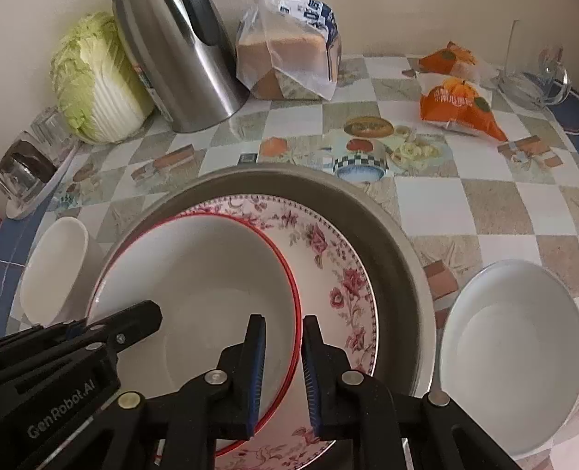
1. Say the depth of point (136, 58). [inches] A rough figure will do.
10 inches
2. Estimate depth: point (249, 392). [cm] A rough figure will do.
7 centimetres
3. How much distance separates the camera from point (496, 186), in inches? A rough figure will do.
9 inches
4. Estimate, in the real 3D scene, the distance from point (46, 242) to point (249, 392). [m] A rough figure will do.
0.30 metres
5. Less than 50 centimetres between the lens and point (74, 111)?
yes
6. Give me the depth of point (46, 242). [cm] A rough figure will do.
22 centimetres
